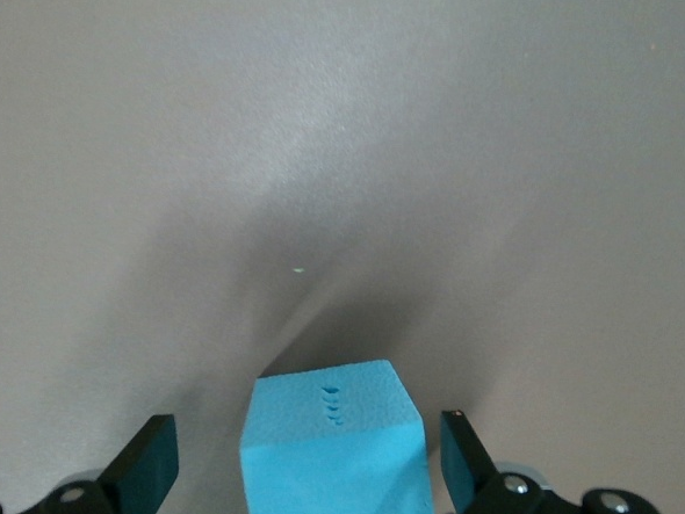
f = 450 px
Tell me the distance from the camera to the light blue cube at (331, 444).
Close to 141 mm.

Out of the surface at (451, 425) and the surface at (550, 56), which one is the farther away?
That's the surface at (550, 56).

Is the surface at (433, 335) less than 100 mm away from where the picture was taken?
No

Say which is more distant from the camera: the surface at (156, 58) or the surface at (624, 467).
The surface at (624, 467) is deeper.

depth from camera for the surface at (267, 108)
It's roughly 184 mm from the lens.

